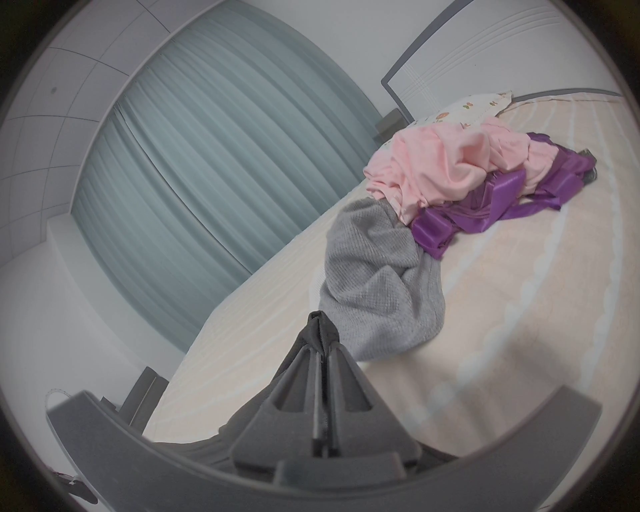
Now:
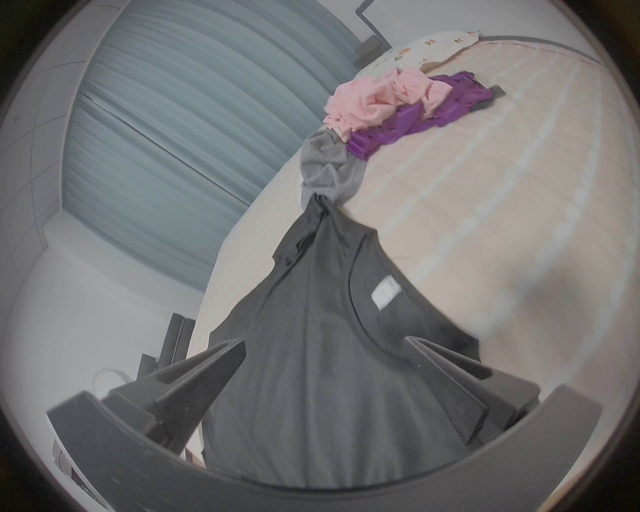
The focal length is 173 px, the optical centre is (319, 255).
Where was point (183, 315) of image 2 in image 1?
[156, 371]
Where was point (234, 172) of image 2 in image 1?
[241, 236]
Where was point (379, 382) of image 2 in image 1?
out of view
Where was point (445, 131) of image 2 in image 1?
[567, 218]
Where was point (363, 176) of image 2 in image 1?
[443, 293]
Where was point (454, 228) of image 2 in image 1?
out of view
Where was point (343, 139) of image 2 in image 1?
[403, 219]
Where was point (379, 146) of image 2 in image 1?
[456, 236]
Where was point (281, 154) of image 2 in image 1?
[294, 226]
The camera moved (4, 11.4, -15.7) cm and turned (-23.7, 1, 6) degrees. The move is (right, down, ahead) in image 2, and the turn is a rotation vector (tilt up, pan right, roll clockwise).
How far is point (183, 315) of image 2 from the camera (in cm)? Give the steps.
In image 1: (156, 371)
Lens distortion: too large to triangulate
Depth ≈ 191.9 cm
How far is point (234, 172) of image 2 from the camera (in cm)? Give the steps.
In image 1: (241, 236)
Lens distortion: too large to triangulate
Depth ≈ 130.7 cm
